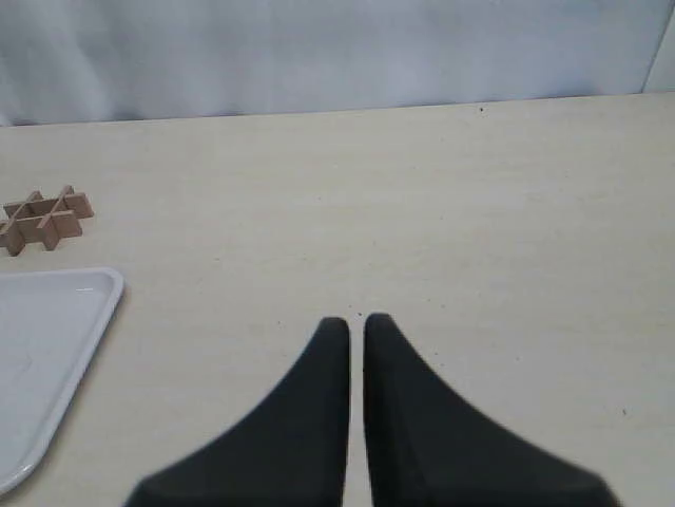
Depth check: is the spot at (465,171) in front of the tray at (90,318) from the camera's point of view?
No.

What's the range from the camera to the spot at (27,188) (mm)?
It's roughly 576 millimeters from the lens.

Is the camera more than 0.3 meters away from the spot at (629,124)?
Yes.

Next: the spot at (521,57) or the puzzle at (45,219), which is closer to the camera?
Closer: the puzzle at (45,219)

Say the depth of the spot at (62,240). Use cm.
I'd say 48.9 centimeters.

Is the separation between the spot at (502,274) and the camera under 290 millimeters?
No.

